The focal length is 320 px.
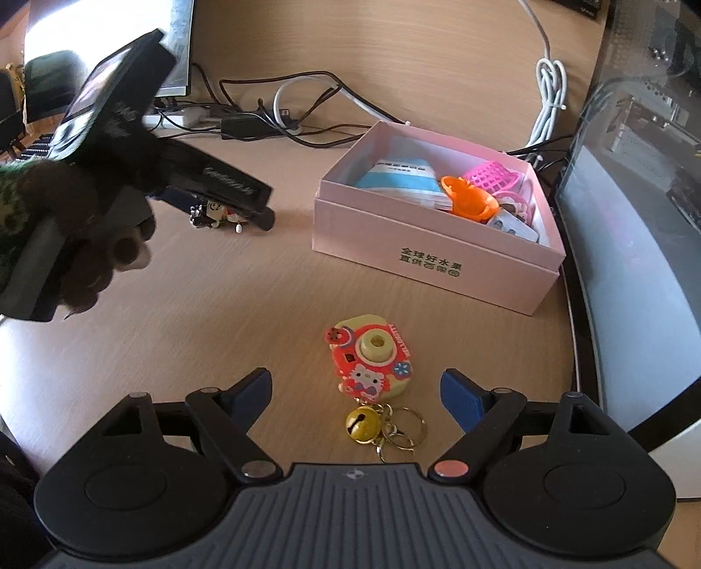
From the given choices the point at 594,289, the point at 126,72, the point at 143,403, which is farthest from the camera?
the point at 594,289

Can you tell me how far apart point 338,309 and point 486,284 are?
0.399ft

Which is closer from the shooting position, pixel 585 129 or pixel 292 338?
pixel 292 338

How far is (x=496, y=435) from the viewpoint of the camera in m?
0.066

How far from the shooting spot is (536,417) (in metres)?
0.076

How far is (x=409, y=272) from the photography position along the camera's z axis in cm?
27.0

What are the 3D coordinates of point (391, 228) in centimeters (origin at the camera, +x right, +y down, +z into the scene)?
(2.8, -5.1, 24.8)

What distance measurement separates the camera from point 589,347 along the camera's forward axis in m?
0.197

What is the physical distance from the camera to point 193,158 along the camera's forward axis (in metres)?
0.178

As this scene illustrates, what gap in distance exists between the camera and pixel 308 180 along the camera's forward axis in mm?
380

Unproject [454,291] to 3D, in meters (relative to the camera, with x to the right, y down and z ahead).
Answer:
(0.085, -0.003, 0.268)

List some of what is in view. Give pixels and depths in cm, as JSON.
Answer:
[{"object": "pink box", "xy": [421, 245], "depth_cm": 24.8}]

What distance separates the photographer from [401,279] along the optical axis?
27.4cm

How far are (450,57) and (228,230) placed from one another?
0.385 meters

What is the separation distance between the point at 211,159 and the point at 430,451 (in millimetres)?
229

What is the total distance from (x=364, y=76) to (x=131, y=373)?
0.491 metres

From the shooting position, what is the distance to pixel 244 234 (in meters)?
0.297

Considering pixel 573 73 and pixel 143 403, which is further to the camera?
pixel 573 73
